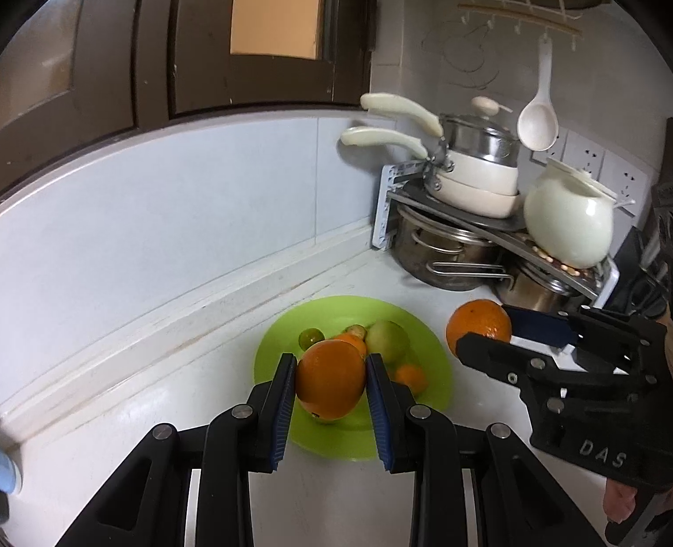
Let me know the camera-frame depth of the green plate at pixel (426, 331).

321 millimetres

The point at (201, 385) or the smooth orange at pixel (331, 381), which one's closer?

The smooth orange at pixel (331, 381)

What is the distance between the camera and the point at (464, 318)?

138 millimetres

